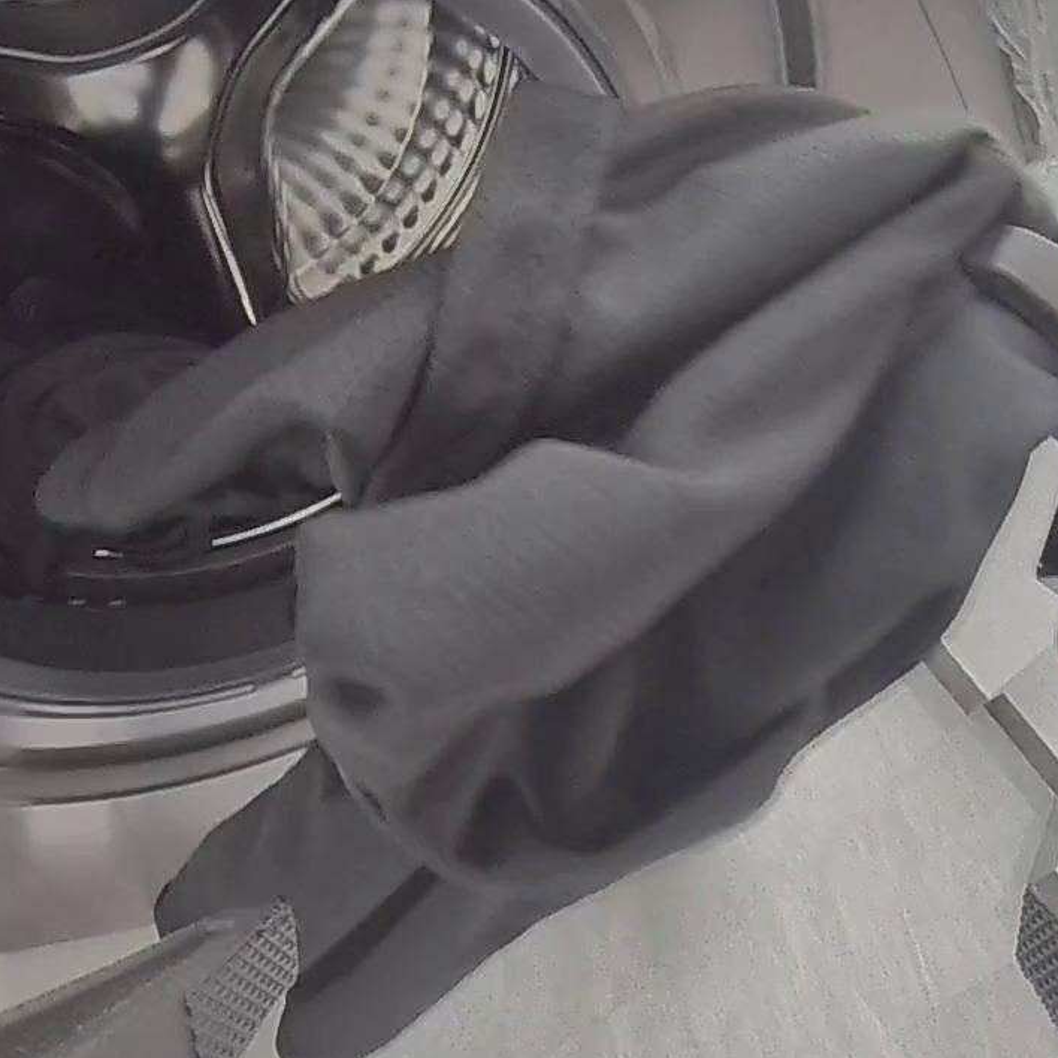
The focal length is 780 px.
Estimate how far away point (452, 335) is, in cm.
10.1
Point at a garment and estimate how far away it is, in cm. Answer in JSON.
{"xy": [676, 456], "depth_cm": 10.3}
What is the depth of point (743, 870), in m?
1.018
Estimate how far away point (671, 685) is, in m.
0.118
